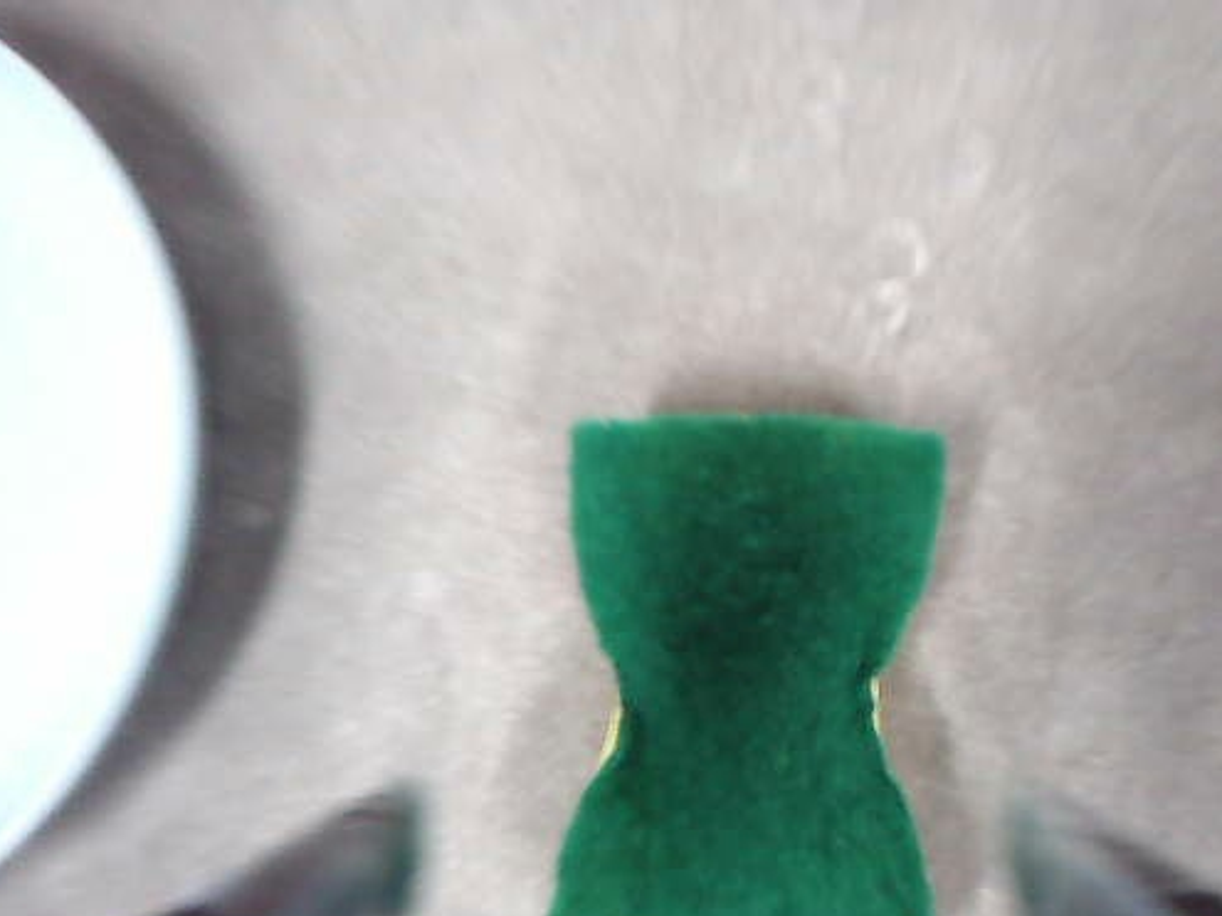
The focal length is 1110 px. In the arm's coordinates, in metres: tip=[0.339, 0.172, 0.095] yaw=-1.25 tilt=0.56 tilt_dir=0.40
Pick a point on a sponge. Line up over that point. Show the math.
Sponge: pixel (739, 870)
Going straight down, the gripper lands at: (730, 803)
Error right in the image: about 0.001 m
Error up in the image: about -0.011 m
Image right, in the arm's axes = (cos(yaw), sin(yaw)) = (cos(-1.25), sin(-1.25)) = (0.315, -0.949)
Image up, in the arm's axes = (-sin(yaw), cos(yaw)) = (0.949, 0.315)
Move = error right * image right + error up * image up = 0.001 * (0.315, -0.949) + (-0.011) * (0.949, 0.315) = (-0.010, -0.004) m
New position = tip + move = (0.339, 0.172) + (-0.010, -0.004) = (0.329, 0.168) m
Length of the move = sqrt((-0.010)^2 + (-0.004)^2) = 0.011 m
Lined up before the move (within 0.02 m)? 0.011 < 0.02, so yes
